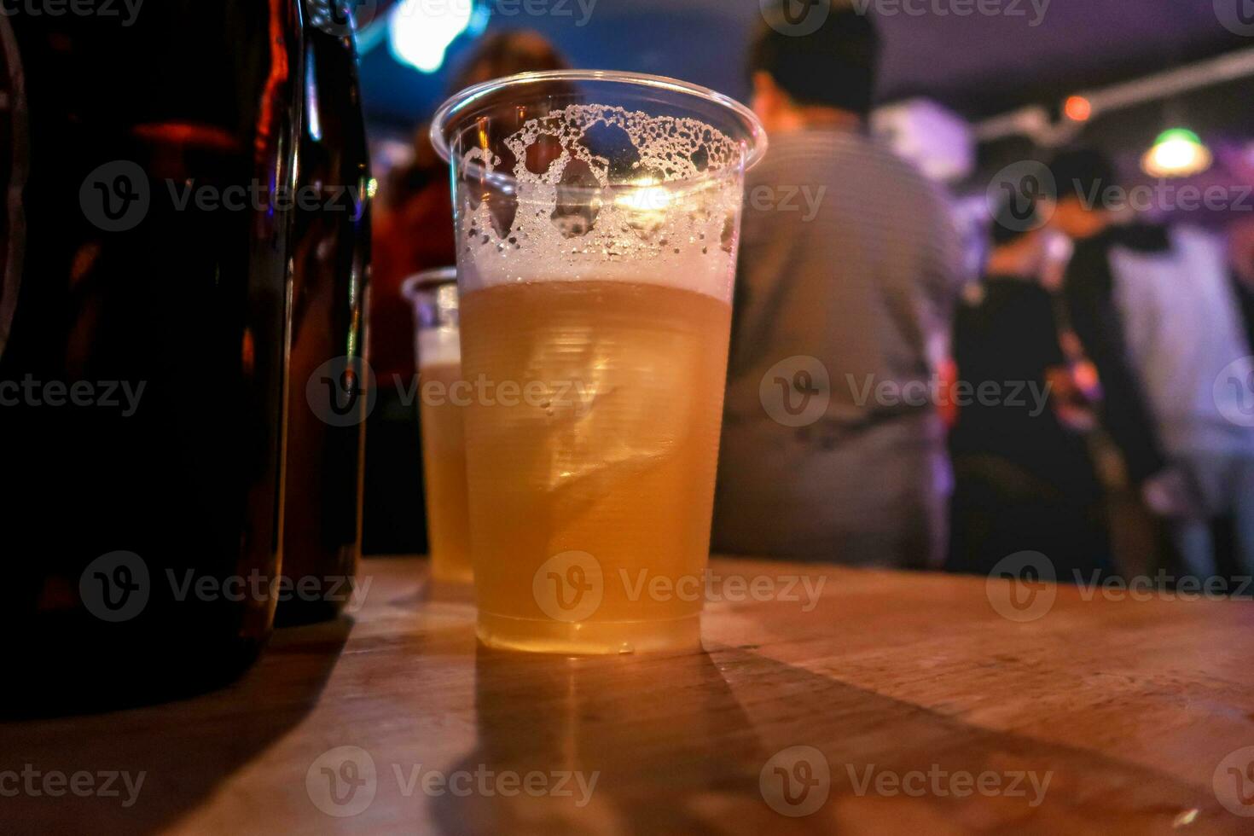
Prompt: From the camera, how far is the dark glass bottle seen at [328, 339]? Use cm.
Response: 28.2 cm

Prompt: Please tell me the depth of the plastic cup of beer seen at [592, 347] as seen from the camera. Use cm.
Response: 24.1 cm

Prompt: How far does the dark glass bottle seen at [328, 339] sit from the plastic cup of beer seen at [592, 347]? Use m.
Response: 0.080 m

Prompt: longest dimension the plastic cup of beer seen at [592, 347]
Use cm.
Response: 12.7 cm

